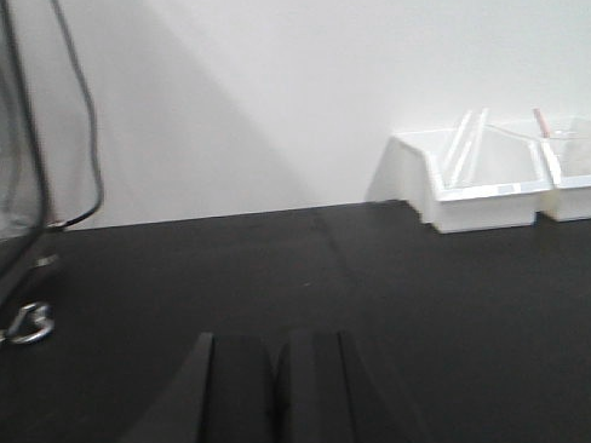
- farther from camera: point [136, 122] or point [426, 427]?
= point [136, 122]
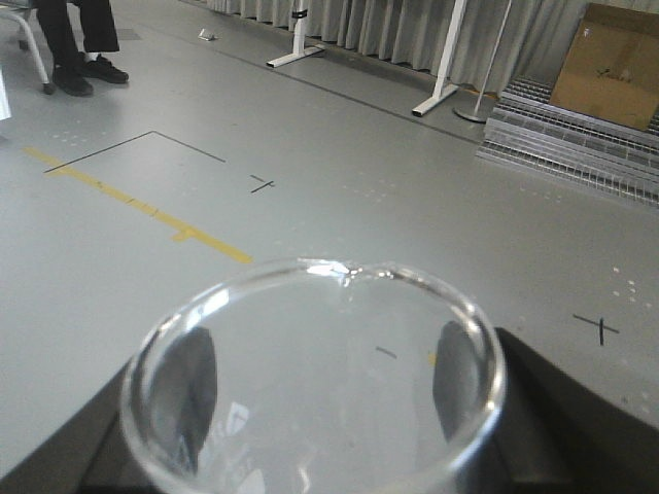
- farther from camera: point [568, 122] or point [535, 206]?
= point [568, 122]
